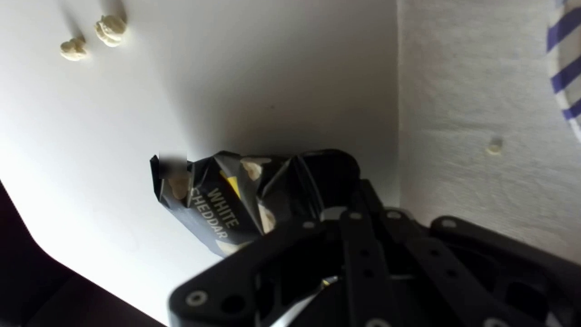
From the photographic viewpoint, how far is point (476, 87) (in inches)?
6.04

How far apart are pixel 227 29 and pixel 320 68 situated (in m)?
0.060

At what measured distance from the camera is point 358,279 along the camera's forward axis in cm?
8.5

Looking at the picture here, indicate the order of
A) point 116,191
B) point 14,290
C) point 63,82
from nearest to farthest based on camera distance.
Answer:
point 63,82 < point 116,191 < point 14,290

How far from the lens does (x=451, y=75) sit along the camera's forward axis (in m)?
0.155

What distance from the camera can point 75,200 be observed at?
16.16 inches

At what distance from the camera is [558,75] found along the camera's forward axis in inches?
4.35

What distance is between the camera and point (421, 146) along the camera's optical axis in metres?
0.178

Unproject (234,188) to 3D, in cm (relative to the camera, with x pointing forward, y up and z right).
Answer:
(20.7, -1.5, -3.6)

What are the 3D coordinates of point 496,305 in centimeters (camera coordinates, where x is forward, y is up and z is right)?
(7.4, -3.1, 4.6)

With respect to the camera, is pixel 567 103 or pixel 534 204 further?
pixel 534 204

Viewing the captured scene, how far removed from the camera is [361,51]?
0.549 feet

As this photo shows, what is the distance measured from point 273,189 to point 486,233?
0.325 ft

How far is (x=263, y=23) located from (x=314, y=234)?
0.406 feet

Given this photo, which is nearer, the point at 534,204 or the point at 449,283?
the point at 449,283

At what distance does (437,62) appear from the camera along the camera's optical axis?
155 millimetres

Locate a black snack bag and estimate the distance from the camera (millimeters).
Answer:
(214, 204), 209 millimeters

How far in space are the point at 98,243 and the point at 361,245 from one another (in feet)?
1.515
